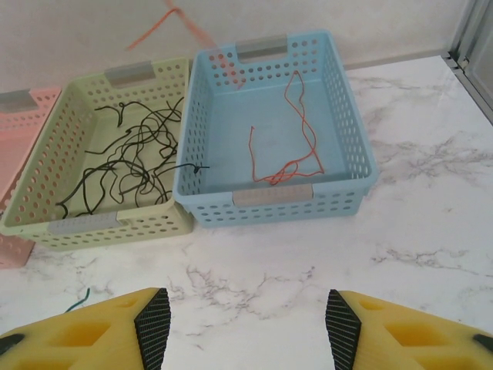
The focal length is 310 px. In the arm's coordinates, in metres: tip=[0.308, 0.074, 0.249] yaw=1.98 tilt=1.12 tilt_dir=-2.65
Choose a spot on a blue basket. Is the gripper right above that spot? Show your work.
Blue basket: pixel (332, 202)
Where the gripper would land: below the picture
Offset right in the picture ~ 0.059 m
Offset up in the picture ~ 0.161 m
Picture right, in the arm's axes = (cos(yaw), sin(yaw)) = (cos(1.98), sin(1.98)) = (-0.398, 0.917)
Picture up, in the arm's axes = (-sin(yaw), cos(yaw)) = (-0.917, -0.398)
Move = offset right * picture right + offset up * picture up = 0.059 * (-0.398, 0.917) + 0.161 * (-0.917, -0.398) = (-0.171, -0.010) m
Target = tip + move = (0.308, 0.074) + (-0.171, -0.010) = (0.137, 0.064) m
Distance to move = sqrt((-0.171)**2 + (-0.010)**2) = 0.171 m
Lined up (within 0.02 m)? 0.171 >= 0.02, so no
